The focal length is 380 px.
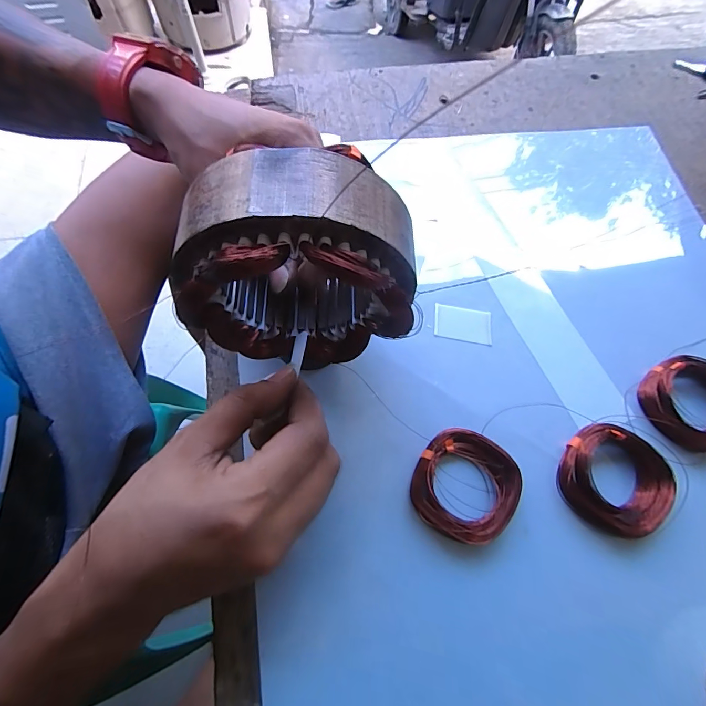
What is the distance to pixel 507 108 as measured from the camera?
394mm

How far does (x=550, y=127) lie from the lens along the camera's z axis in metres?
0.386

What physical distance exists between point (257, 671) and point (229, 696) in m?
0.016

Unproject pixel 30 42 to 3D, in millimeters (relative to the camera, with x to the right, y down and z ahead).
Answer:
(-200, -192, 238)

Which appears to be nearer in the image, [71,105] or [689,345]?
[71,105]

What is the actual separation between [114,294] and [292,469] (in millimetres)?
391

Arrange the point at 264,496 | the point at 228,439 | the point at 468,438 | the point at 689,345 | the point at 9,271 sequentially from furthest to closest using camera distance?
the point at 9,271 → the point at 689,345 → the point at 468,438 → the point at 228,439 → the point at 264,496

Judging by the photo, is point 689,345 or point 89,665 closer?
point 89,665

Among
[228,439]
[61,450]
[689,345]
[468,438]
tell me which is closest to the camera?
[228,439]

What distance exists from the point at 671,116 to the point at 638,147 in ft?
0.254

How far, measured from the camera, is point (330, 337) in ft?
0.800

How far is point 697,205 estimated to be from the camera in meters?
0.353

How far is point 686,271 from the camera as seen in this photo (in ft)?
1.041

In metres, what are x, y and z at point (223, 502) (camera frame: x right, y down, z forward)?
(-0.053, 0.061, 0.156)

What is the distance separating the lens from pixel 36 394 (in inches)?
14.81

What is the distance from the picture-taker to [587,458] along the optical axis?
24.5cm

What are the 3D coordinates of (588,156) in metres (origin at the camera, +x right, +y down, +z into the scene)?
(0.226, -0.189, 0.370)

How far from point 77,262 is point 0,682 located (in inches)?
15.02

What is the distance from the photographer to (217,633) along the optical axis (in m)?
0.213

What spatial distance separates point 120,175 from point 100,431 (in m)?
0.287

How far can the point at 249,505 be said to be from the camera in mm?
158

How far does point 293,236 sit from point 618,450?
0.837ft
